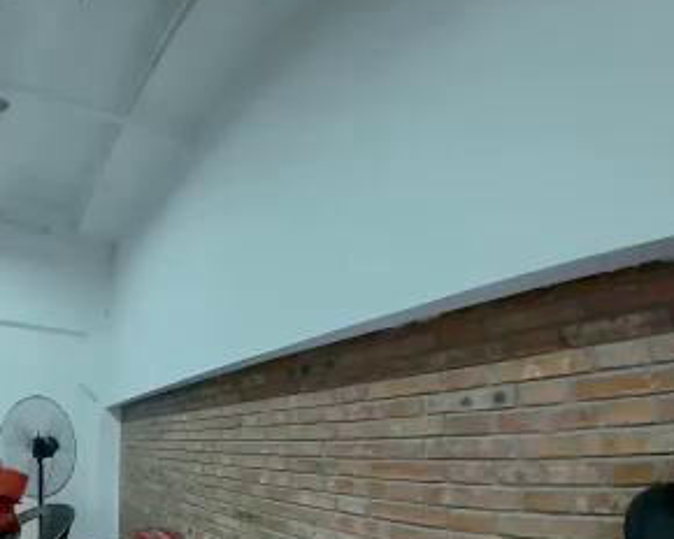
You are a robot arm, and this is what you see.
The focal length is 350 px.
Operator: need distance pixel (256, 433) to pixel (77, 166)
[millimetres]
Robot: It's about 2581mm.
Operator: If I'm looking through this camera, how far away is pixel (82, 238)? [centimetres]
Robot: Roughly 302.7cm from the viewpoint.
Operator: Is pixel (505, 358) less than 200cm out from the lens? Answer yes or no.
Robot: Yes
